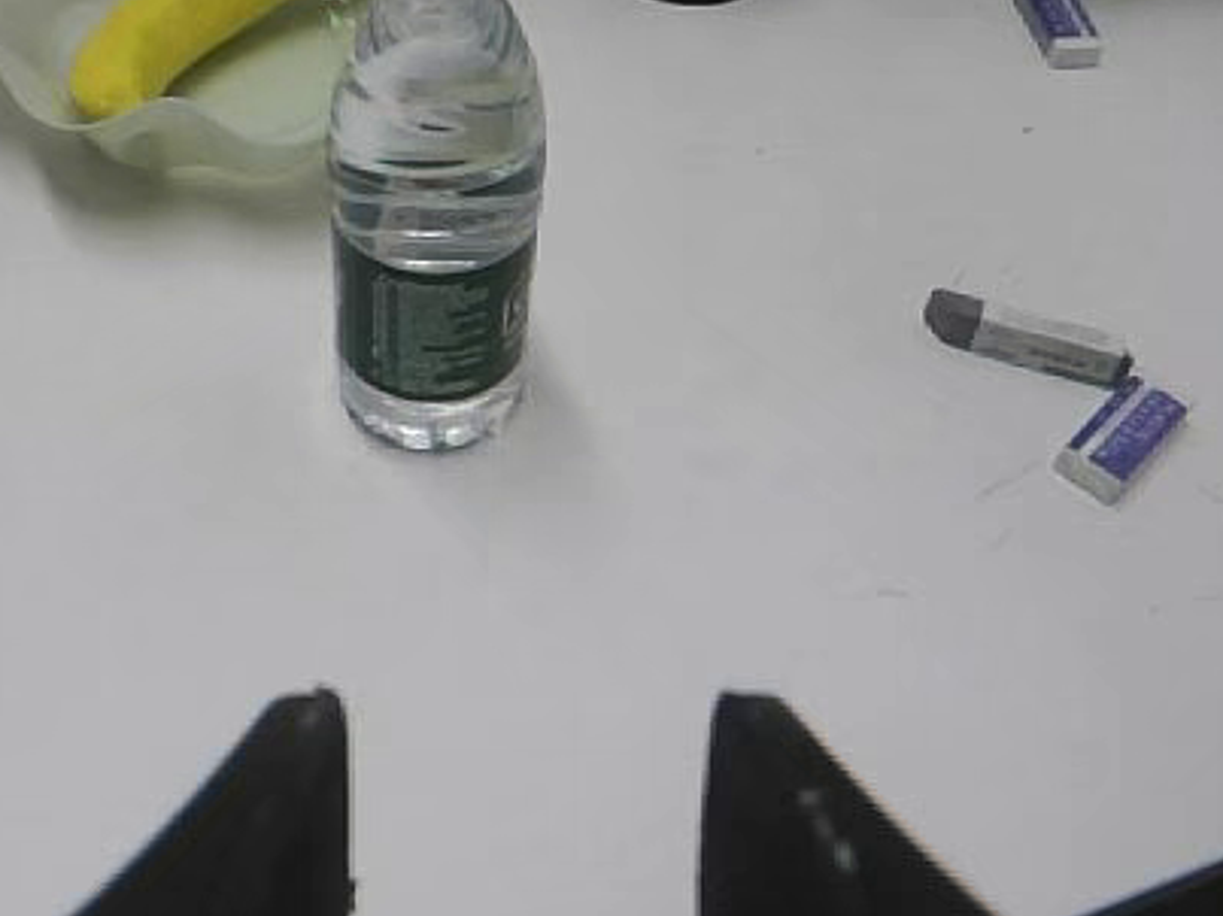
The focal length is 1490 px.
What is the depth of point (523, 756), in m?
0.387
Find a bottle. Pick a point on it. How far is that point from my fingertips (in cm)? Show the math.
Where the fingertips would meet: at (524, 838), depth ≈ 12.0 cm
Bottle: at (435, 183), depth ≈ 37.4 cm
Ahead = object depth - fingertip depth = 37.4 - 12.0 = 25.4 cm
Right of the fingertips ≈ -1.6 cm
Down from the fingertips ≈ -8.9 cm
Total distance = √(ahead² + right² + down²) = √(25.4² + (-1.6)² + (-8.9)²) = 27.0 cm
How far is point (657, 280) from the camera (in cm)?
50.7
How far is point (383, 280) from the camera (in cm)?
40.0
